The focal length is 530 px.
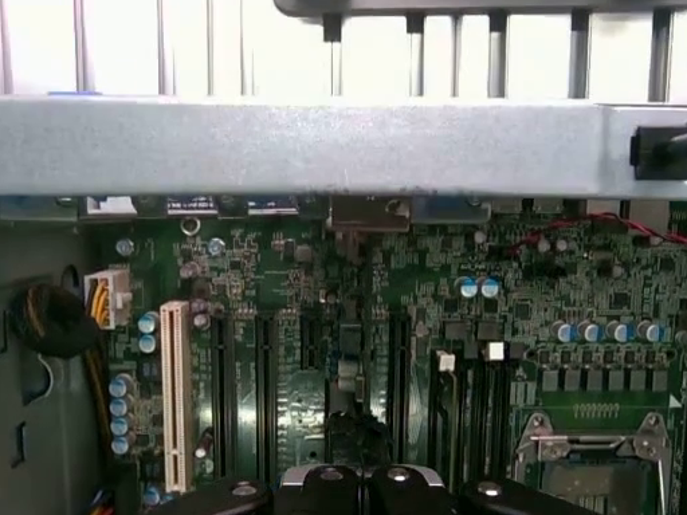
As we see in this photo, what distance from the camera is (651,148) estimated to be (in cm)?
9.2

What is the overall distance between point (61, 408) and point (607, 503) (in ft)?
0.833

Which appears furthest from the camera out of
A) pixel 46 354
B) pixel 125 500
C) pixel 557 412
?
pixel 557 412

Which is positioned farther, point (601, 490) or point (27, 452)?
point (601, 490)

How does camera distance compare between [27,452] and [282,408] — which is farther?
[282,408]

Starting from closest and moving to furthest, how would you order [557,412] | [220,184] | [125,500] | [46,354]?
[220,184] → [46,354] → [125,500] → [557,412]

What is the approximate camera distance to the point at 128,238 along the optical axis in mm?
237

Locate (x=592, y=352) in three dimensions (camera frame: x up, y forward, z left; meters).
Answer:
(-0.044, 0.248, -0.117)

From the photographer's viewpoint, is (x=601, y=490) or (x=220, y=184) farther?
(x=601, y=490)

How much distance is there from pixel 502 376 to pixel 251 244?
0.427ft

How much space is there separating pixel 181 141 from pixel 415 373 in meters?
0.184

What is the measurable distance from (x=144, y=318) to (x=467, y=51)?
0.196 meters

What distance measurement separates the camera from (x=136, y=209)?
0.131 m

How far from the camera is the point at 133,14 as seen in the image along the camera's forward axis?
0.248 metres

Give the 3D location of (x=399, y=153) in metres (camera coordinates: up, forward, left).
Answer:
(0.018, 0.090, -0.009)

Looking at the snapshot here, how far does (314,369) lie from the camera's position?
0.242 meters

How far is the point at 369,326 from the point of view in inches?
9.54

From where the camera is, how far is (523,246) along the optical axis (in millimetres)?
242

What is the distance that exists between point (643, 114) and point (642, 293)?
0.601ft

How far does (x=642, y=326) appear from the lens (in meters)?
0.246

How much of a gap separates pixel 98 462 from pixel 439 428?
0.161 metres

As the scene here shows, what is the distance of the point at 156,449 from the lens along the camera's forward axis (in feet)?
0.802

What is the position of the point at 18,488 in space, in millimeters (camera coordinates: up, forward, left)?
(-83, 183, 117)
